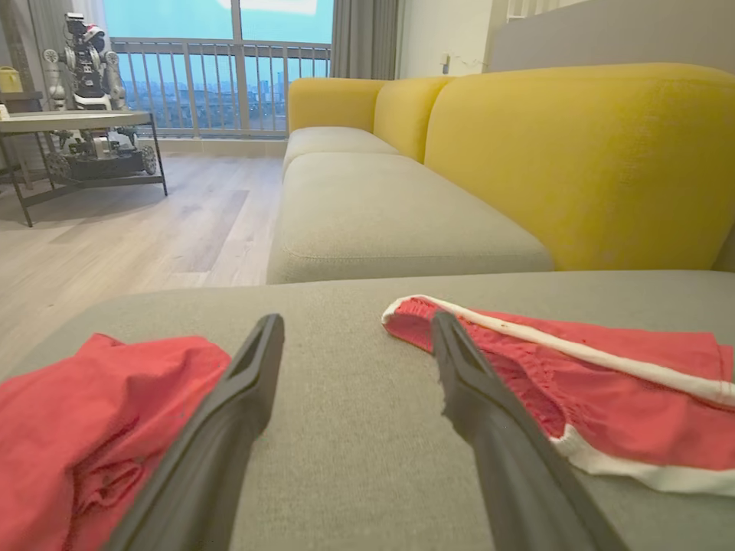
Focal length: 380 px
the spot at pixel (720,259) depth (from camera) (cm): 70.9
measured distance the spot at pixel (490,278) to the spot at pixel (112,289) (cm): 111.8
lens-to-spot at pixel (112,289) distance (cm): 110.8
the spot at pixel (614,436) distance from viewpoint (cm): 25.5
distance camera to the spot at pixel (324,349) (cm): 35.8
closer to camera (the spot at pixel (490,278) vs the spot at pixel (456,92)): spot at pixel (490,278)
